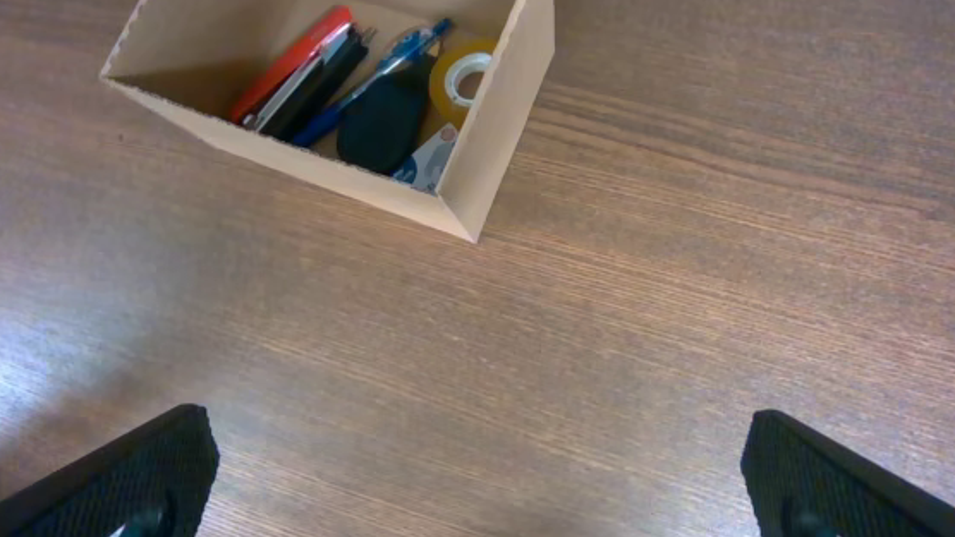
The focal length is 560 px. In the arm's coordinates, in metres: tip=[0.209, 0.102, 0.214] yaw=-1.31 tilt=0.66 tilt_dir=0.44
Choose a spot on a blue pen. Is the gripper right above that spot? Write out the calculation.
Blue pen: pixel (411, 48)
Going straight down, the gripper lands at: (537, 380)
Error right in the picture ≈ -0.076 m
Error up in the picture ≈ 0.204 m
Picture right, in the arm's axes = (cos(yaw), sin(yaw)) = (cos(-1.31), sin(-1.31)) = (0.258, -0.966)
Picture up, in the arm's axes = (-sin(yaw), cos(yaw)) = (0.966, 0.258)
Move = error right * picture right + error up * picture up = -0.076 * (0.258, -0.966) + 0.204 * (0.966, 0.258) = (0.177, 0.126) m
Target = tip + move = (0.209, 0.102) + (0.177, 0.126) = (0.386, 0.228) m
Length of the move = sqrt(0.177^2 + 0.126^2) = 0.217 m
Lined up (within 0.02 m)? 0.217 >= 0.02, so no
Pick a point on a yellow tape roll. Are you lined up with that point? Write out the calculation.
Yellow tape roll: pixel (464, 60)
Going straight down, the gripper lands at: (537, 380)
Error right in the picture ≈ -0.041 m
Error up in the picture ≈ 0.189 m
Picture right, in the arm's axes = (cos(yaw), sin(yaw)) = (cos(-1.31), sin(-1.31)) = (0.258, -0.966)
Picture up, in the arm's axes = (-sin(yaw), cos(yaw)) = (0.966, 0.258)
Move = error right * picture right + error up * picture up = -0.041 * (0.258, -0.966) + 0.189 * (0.966, 0.258) = (0.172, 0.088) m
Target = tip + move = (0.209, 0.102) + (0.172, 0.088) = (0.381, 0.190) m
Length of the move = sqrt(0.172^2 + 0.088^2) = 0.193 m
Lined up (within 0.02 m)? 0.193 >= 0.02, so no
